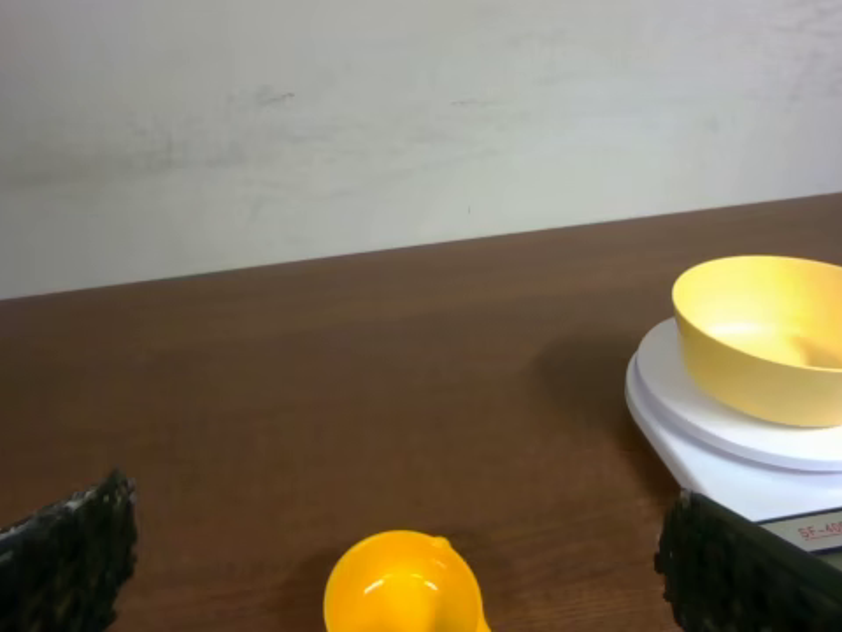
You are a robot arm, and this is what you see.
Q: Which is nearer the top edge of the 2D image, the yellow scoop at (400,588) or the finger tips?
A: The finger tips.
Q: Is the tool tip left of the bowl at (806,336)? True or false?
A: True.
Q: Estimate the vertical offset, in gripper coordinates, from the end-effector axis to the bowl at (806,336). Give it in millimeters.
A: down 89
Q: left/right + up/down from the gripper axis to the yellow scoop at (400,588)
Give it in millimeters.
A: left 3 / down 147
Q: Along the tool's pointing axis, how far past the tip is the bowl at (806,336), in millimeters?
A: 233
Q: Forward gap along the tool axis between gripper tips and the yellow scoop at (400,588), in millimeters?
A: 102
